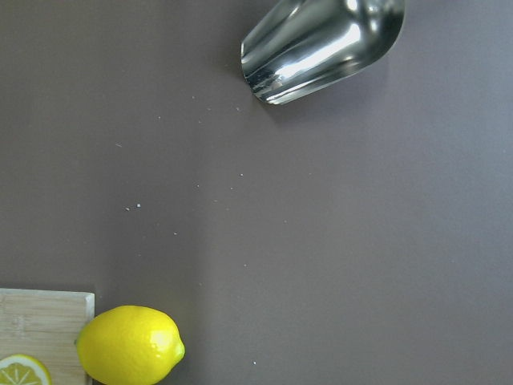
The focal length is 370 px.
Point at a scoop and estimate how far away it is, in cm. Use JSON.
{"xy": [309, 44], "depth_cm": 32.1}
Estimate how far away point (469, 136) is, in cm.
35.5
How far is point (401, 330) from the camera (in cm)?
35.5
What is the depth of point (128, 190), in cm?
34.9
